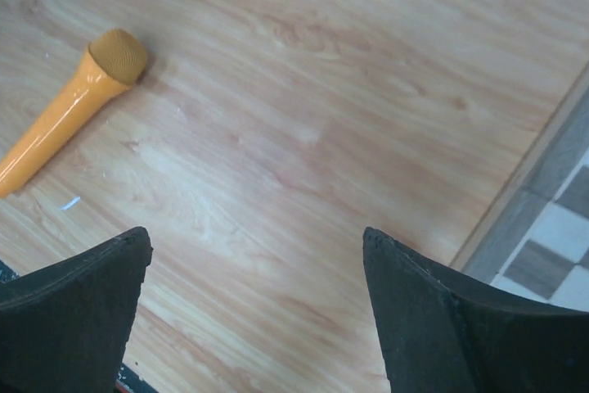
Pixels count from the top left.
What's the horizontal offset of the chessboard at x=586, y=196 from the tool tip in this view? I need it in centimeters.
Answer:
20.9 cm to the right
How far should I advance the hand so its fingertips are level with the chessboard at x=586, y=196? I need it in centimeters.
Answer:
About 5.9 cm
